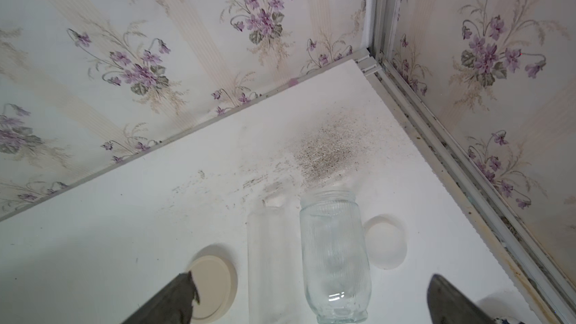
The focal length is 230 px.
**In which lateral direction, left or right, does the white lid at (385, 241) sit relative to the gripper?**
Right

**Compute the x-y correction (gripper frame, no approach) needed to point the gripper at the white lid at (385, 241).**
Right by 10.6 cm, then down by 15.5 cm

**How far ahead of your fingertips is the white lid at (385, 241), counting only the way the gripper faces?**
~17.6 cm

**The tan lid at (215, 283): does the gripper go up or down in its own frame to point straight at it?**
Down

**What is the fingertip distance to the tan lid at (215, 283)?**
~28.8 cm

